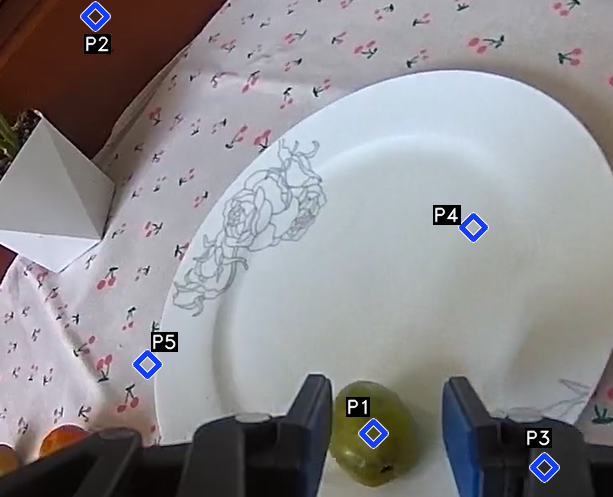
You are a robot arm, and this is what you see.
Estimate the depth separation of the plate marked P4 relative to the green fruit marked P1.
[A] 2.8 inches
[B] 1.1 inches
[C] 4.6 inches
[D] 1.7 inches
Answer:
[D] 1.7 inches
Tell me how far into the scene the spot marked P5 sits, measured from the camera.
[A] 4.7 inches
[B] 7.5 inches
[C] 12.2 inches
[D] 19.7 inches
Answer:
[C] 12.2 inches
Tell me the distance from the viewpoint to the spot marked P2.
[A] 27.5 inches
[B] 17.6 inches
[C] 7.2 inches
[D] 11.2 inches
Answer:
[B] 17.6 inches
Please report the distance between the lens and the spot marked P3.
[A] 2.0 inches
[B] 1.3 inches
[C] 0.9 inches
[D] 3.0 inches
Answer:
[D] 3.0 inches
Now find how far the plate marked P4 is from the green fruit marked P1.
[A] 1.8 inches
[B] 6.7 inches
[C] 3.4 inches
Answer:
[C] 3.4 inches
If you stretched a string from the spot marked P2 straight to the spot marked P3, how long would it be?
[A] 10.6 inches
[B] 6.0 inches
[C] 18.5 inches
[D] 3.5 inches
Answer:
[C] 18.5 inches
